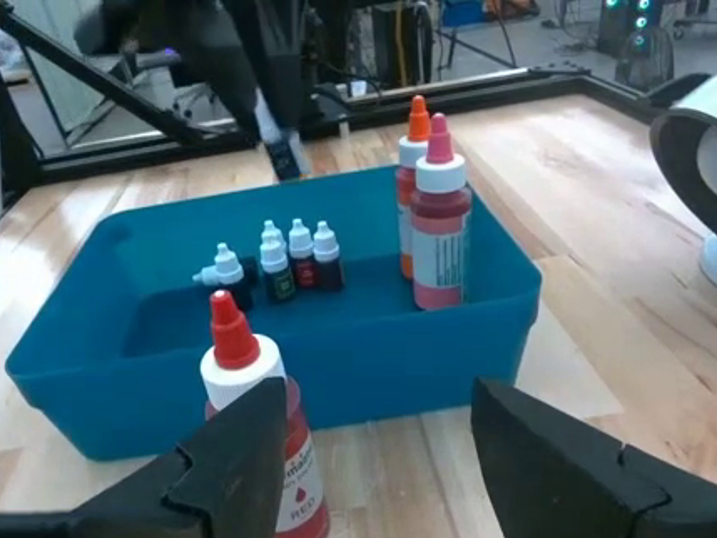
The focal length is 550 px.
In the wrist camera image, what side-to-side and up-down translation aligns the tool tip with the taller red bottle seen at [303, 493]? I need it in inches.

Translate 0.8 inches left and 3.3 inches down.

How far is the taller red bottle seen at [303, 493] in front of your fingers, counting only the gripper's forward direction? I need it in inches.

About 2.8 inches.

